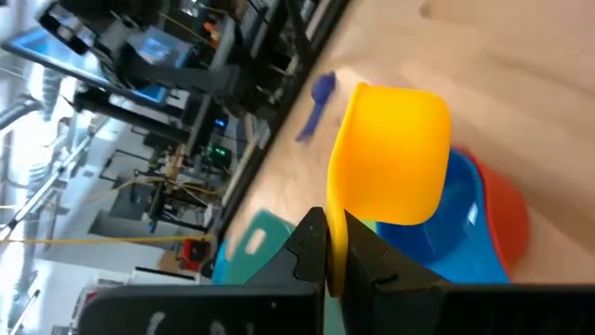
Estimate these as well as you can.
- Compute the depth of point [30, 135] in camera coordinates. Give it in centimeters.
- Roughly 385.9cm.
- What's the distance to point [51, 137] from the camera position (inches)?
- It's roughly 157.1in from the lens.
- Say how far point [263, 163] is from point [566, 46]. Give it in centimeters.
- The distance is about 58.0cm.
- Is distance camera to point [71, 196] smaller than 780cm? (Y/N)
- Y.
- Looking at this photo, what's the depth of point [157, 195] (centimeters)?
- 395.1cm from the camera.
